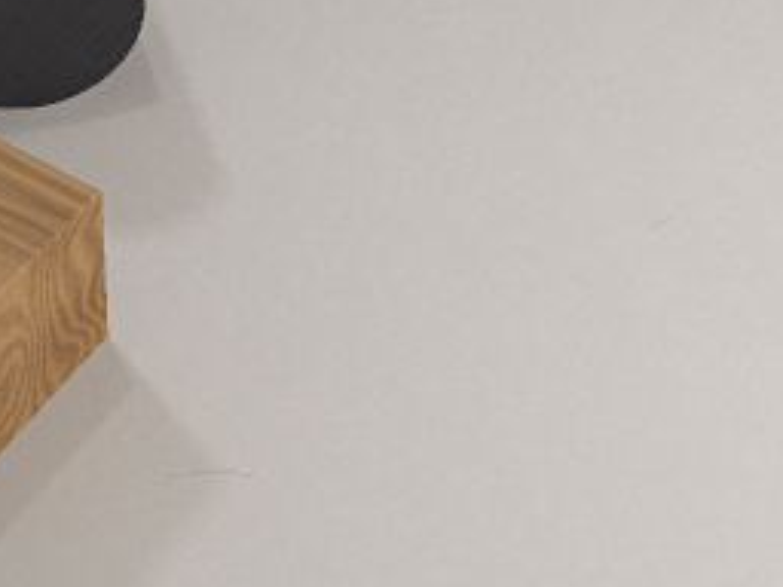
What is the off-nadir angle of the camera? 41 deg.
